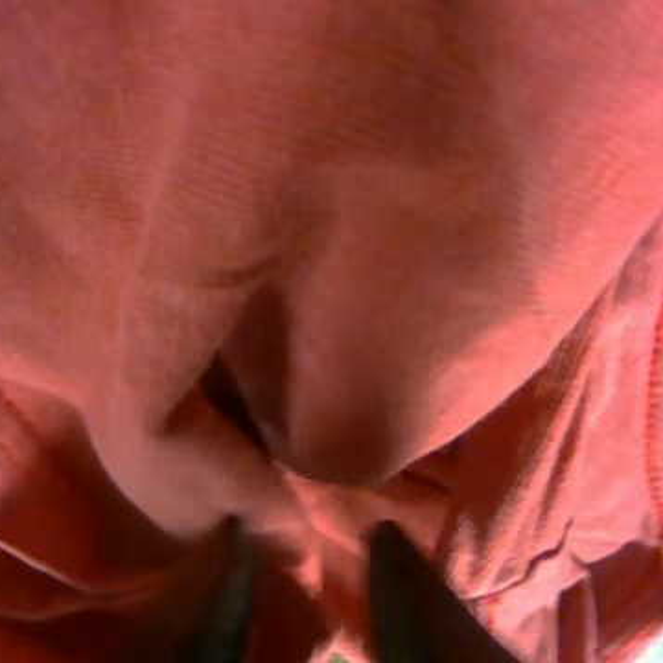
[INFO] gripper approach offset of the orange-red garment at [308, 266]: 0.7 cm.
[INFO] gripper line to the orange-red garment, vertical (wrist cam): 4.5 cm up.
